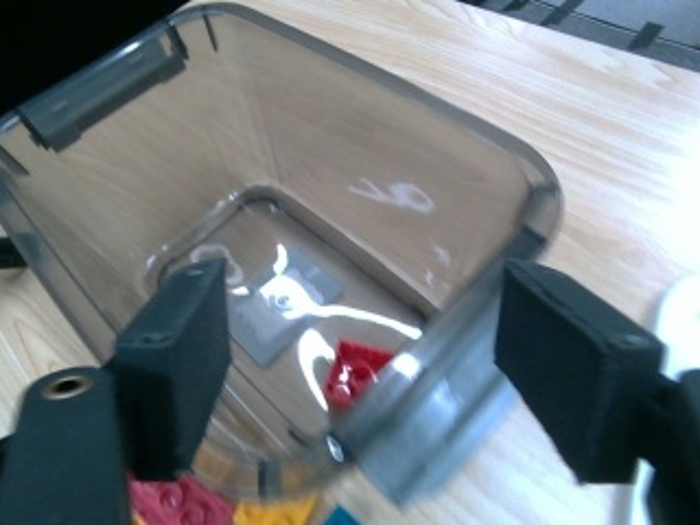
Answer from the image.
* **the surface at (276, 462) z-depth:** 13 centimeters.
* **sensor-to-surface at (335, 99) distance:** 25 centimeters.
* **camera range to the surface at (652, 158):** 34 centimeters.
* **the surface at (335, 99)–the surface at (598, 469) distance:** 21 centimeters.
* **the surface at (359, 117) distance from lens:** 24 centimeters.
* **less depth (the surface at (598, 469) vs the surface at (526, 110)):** The surface at (598, 469).
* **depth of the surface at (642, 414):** 7 centimeters.
